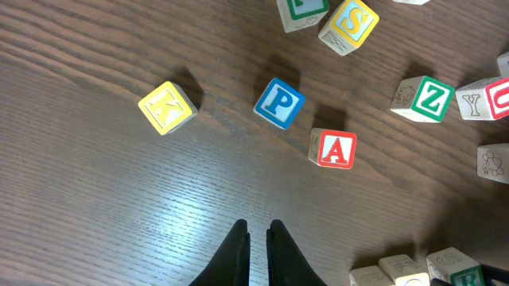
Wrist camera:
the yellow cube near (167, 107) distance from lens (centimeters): 19.3
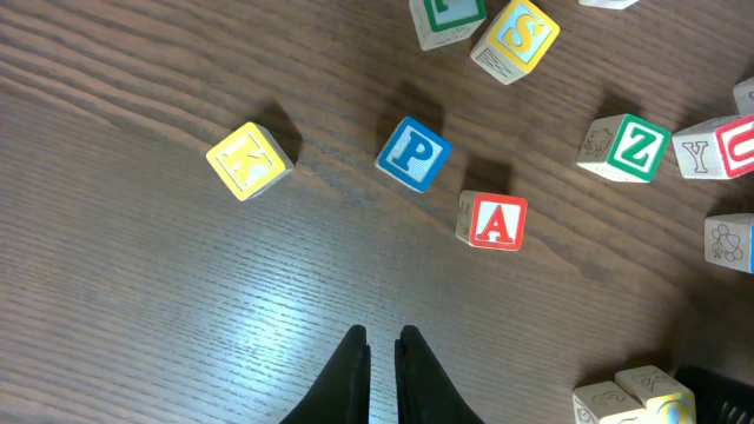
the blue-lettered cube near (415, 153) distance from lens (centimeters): 20.0
